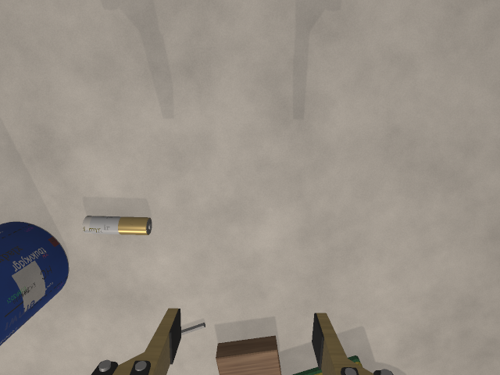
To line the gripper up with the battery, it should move 10.2 cm left and 3.4 cm up.
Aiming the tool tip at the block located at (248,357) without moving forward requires 0.0 cm right and 8.5 cm down.
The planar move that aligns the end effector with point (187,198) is 5.0 cm left and 5.1 cm up.
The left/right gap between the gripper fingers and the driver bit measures 5.0 cm left.
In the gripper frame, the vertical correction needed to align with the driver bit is 6.8 cm down.
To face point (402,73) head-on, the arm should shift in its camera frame up.
